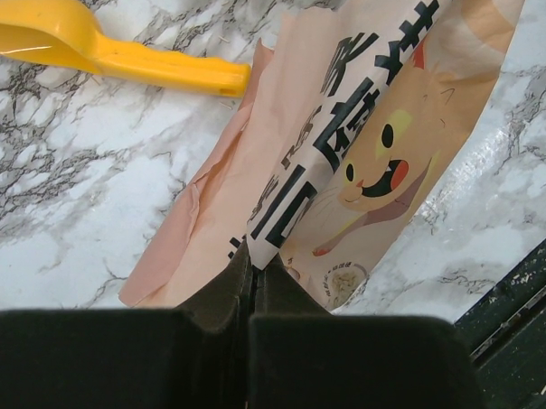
What distance is the point at 435,105 from the camera at?
Answer: The image puts the point at 435,105 at a depth of 18.2 cm.
If I'm looking through this camera, how far away is the point at 131,29?
Answer: Relative to the camera, the point at 131,29 sits at a depth of 28.8 cm.
Looking at this photo, what's the depth of the point at 172,40?
Answer: In this image, the depth of the point at 172,40 is roughly 28.5 cm.
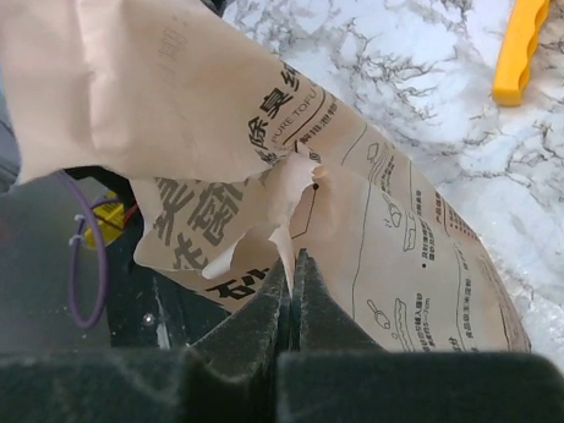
What distance is the point at 245,56 from the camera at?
Answer: The image puts the point at 245,56 at a depth of 14.3 cm.
If I'm looking through this camera, how far away is the point at 530,346?
Answer: Relative to the camera, the point at 530,346 sits at a depth of 26.5 cm.
Looking at this photo, what's the depth of the point at 76,287?
Answer: In this image, the depth of the point at 76,287 is roughly 54.4 cm.
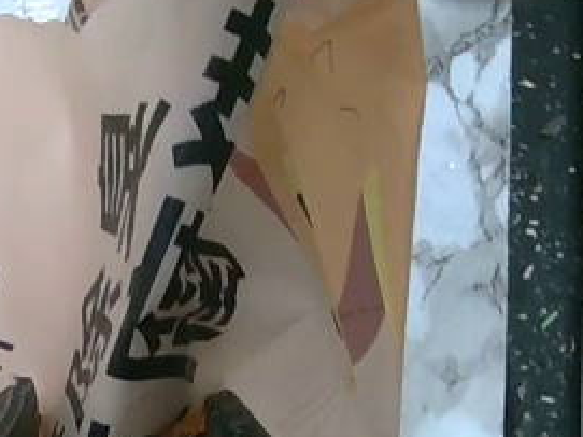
What distance is the point at 541,44 from the camera at?
Answer: The image puts the point at 541,44 at a depth of 32.7 cm.
If I'm looking through this camera, how far away is the point at 472,345?
Answer: Relative to the camera, the point at 472,345 sits at a depth of 30.1 cm.
Looking at this photo, what's the depth of the point at 269,252?
Answer: In this image, the depth of the point at 269,252 is roughly 14.5 cm.
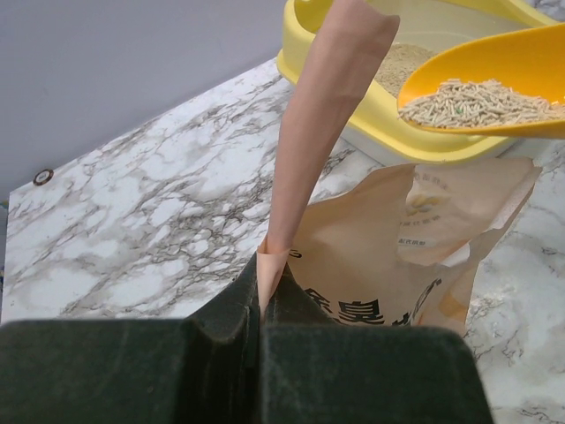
What distance is the point at 512,34 from the camera at?
Answer: The image puts the point at 512,34 at a depth of 17.8 cm.
If I'm looking through this camera, how far away is the point at 271,239?
Answer: Relative to the camera, the point at 271,239 sits at a depth of 9.9 cm.
Looking at this photo, what's the depth of the point at 447,282?
Answer: In this image, the depth of the point at 447,282 is roughly 20.7 cm.
